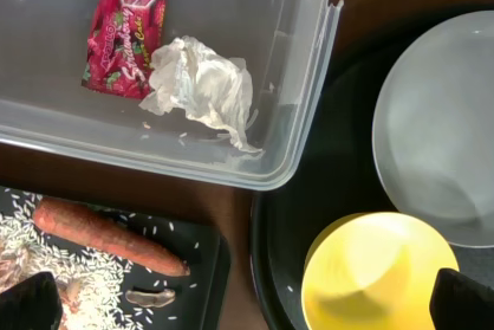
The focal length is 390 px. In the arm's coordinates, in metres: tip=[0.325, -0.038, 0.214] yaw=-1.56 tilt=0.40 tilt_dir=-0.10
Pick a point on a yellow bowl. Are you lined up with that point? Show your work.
Yellow bowl: at (378, 253)
Where the gripper would land: (234, 180)
Error right in the image ≈ 0.121 m
Error up in the image ≈ -0.061 m
Image right, in the arm's axes = (cos(yaw), sin(yaw)) = (cos(-1.56), sin(-1.56)) = (0.011, -1.000)
Image up, in the arm's axes = (-sin(yaw), cos(yaw)) = (1.000, 0.011)
Move = error right · image right + error up · image up = 0.121 · (0.011, -1.000) + (-0.061) · (1.000, 0.011) = (-0.060, -0.122) m
Target = tip + move = (0.325, -0.038) + (-0.060, -0.122) = (0.265, -0.160) m
Length of the move = √((-0.060)² + (-0.122)²) = 0.136 m
Lined up (within 0.02 m)? 0.136 ≥ 0.02, so no
